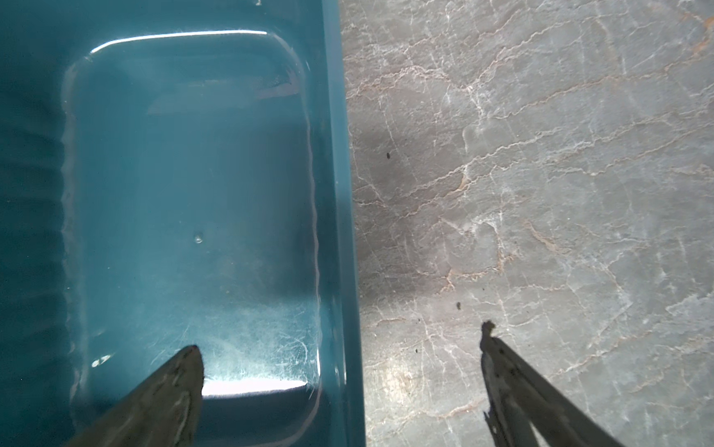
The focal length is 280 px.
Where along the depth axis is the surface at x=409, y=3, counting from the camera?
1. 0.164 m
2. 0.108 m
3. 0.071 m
1
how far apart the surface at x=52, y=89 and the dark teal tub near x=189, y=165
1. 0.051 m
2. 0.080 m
2
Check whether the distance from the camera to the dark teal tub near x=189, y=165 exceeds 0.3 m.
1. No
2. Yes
1
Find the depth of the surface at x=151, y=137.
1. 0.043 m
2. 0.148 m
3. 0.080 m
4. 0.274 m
2
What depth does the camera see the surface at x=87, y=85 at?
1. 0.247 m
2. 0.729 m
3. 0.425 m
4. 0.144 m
4
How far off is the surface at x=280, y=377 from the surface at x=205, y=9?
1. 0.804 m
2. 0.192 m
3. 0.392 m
2
